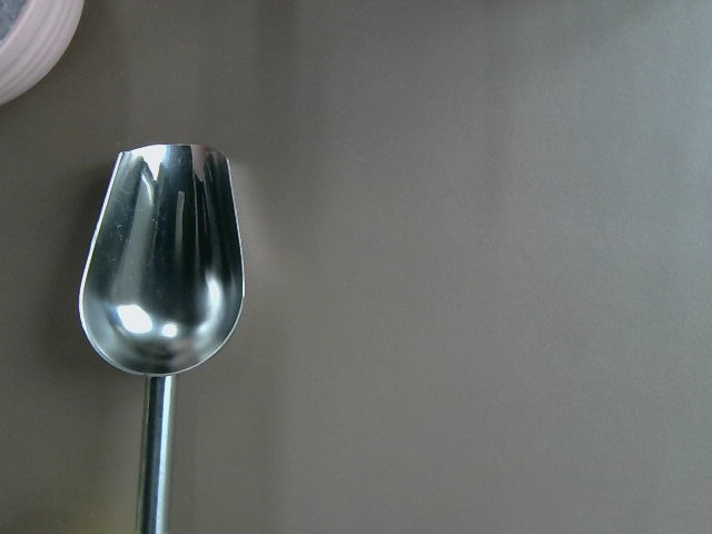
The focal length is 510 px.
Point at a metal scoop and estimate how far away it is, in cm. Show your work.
Pixel: (161, 292)
Endpoints: (80, 317), (216, 351)
Apparent size = √((216 − 80)² + (351 − 317)²) = 140 px
True size ≈ 8.3 cm
Distance = focal length × true size ÷ apparent size = 510 × 8.3 ÷ 140 = 30.2 cm
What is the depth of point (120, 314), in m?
0.313
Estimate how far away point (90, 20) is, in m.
0.337
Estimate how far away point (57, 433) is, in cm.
34.8
